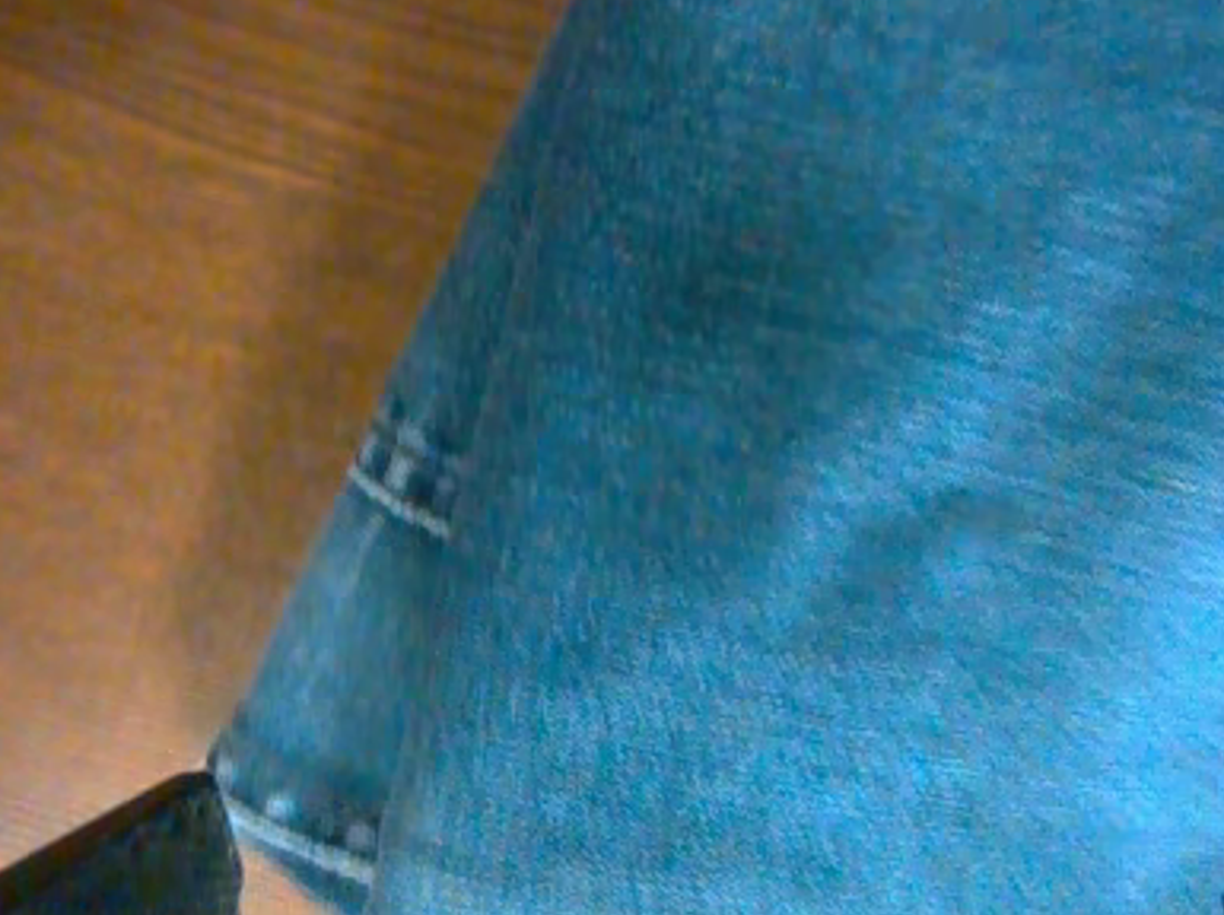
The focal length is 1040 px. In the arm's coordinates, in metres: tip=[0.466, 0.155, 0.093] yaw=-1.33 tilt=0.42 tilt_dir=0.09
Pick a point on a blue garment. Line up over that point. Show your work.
Blue garment: at (1006, 452)
Spot straight below the gripper: (712, 686)
Error right in the image ≈ 0.042 m
Error up in the image ≈ 0.033 m
Image right, in the arm's axes = (cos(yaw), sin(yaw)) = (cos(-1.33), sin(-1.33)) = (0.238, -0.971)
Image up, in the arm's axes = (-sin(yaw), cos(yaw)) = (0.971, 0.238)
Move = error right * image right + error up * image up = 0.042 * (0.238, -0.971) + 0.033 * (0.971, 0.238) = (0.042, -0.033) m
New position = tip + move = (0.466, 0.155) + (0.042, -0.033) = (0.508, 0.122) m
Distance to move = sqrt(0.042^2 + (-0.033)^2) = 0.053 m
Lined up before moving (within 0.02 m)? 0.053 >= 0.02, so no
